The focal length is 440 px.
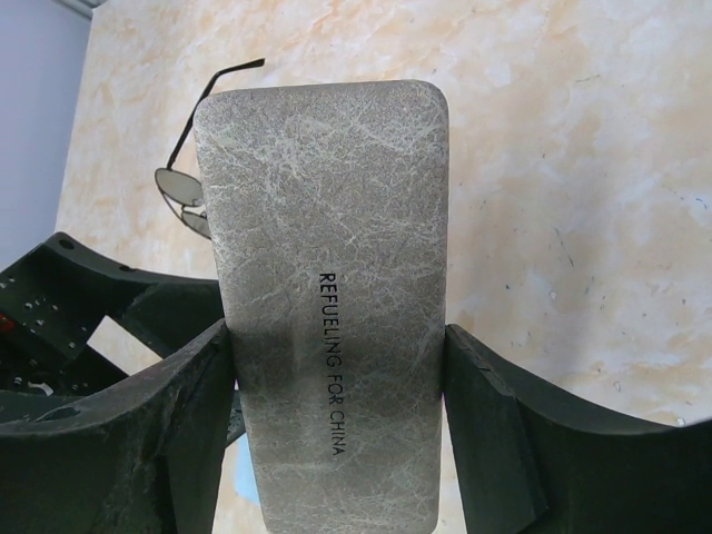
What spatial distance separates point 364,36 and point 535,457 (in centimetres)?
36.2

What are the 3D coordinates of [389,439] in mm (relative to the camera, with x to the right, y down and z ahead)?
(11, 52, 134)

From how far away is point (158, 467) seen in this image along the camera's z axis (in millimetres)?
75

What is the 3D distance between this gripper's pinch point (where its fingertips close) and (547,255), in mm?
158

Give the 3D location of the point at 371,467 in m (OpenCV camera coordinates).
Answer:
(0.005, 0.063, 0.138)

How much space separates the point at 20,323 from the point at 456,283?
235 mm

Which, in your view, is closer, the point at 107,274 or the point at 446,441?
the point at 107,274

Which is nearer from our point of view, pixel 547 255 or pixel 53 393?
pixel 53 393

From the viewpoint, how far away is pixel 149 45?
570mm

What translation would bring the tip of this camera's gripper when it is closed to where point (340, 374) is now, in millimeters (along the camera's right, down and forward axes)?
(-1, 10, -21)

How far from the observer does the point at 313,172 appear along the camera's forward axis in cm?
11.1

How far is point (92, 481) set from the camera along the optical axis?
5.6 cm

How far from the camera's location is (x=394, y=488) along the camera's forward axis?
14.0 cm

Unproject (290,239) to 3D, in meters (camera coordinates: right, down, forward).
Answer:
(-0.017, -0.008, 0.117)

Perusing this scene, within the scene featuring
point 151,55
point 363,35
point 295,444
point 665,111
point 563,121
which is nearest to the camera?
point 295,444

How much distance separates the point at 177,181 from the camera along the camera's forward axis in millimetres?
422

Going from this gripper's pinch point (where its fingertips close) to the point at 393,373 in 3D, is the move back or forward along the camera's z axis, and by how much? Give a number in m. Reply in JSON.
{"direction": "back", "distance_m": 0.022}

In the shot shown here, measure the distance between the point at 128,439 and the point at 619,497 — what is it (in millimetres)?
68

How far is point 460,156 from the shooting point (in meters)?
0.292

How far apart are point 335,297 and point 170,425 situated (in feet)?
0.179

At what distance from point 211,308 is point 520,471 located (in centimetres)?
20.3

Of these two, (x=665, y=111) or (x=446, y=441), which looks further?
(x=446, y=441)

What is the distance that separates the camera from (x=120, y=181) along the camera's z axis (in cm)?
56.5

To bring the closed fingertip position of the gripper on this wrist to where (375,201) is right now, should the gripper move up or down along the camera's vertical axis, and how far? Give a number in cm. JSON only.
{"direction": "up", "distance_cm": 3.8}

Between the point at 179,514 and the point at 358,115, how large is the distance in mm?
95

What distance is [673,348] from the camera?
21.3 centimetres

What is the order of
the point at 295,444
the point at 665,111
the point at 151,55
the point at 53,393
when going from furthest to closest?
the point at 151,55 → the point at 665,111 → the point at 53,393 → the point at 295,444
